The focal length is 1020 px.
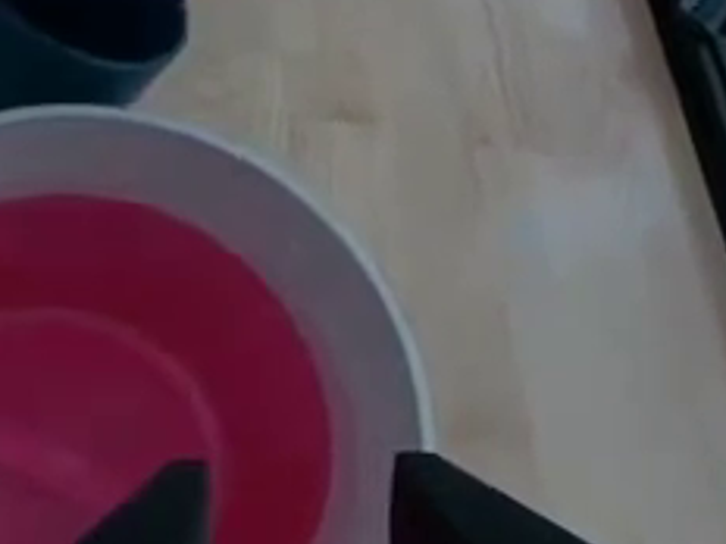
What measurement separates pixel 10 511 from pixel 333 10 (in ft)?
0.937

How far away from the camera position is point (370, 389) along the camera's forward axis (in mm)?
253

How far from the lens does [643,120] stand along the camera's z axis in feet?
1.701

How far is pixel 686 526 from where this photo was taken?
0.410 m

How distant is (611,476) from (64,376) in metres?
0.224

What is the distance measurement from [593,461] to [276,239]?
195mm

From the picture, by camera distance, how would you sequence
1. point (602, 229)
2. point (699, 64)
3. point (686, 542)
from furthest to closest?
point (699, 64) → point (602, 229) → point (686, 542)

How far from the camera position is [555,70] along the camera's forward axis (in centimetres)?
51.0

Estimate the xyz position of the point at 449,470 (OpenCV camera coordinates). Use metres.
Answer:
(0.008, 0.020, 0.104)

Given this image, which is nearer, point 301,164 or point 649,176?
point 301,164

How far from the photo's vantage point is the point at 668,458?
0.422m

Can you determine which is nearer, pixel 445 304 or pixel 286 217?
pixel 286 217

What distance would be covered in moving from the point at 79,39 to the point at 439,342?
17.9 centimetres

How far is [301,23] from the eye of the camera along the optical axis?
1.485ft

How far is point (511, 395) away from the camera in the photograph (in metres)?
0.403

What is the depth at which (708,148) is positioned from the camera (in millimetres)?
519

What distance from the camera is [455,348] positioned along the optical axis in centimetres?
40.2

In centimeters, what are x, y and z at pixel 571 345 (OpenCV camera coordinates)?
(8.2, 3.0, 42.8)

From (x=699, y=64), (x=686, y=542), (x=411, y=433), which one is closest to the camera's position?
(x=411, y=433)

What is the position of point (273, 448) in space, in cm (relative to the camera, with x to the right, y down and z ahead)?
(-2.4, 4.7, 26.8)

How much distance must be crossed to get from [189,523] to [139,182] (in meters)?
0.185

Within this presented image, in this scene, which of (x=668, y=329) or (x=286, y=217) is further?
(x=668, y=329)

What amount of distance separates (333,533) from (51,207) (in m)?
0.108
